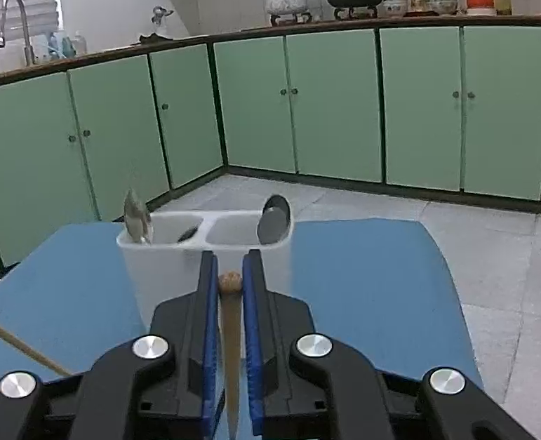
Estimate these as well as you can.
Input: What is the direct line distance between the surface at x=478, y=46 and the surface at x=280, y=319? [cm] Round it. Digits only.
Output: 171
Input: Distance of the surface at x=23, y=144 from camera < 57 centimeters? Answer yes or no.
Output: No.
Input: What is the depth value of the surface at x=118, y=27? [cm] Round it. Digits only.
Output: 225
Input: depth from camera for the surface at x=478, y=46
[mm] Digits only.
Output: 1437
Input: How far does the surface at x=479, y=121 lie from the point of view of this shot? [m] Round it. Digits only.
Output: 1.57
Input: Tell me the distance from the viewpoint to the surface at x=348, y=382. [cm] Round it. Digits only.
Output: 7
